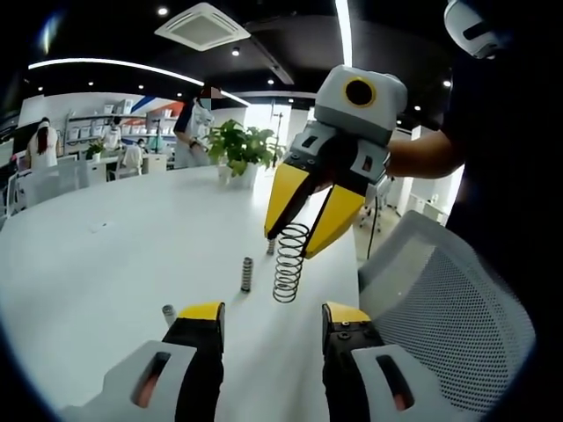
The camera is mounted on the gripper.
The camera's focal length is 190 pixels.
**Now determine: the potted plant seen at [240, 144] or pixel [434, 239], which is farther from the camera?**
The potted plant seen at [240, 144] is the farther one.

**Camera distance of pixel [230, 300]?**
It's roughly 0.234 meters from the lens.

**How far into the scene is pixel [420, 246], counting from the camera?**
About 0.244 meters from the camera.

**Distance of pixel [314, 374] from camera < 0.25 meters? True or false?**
True

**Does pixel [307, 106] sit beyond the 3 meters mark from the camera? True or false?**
True

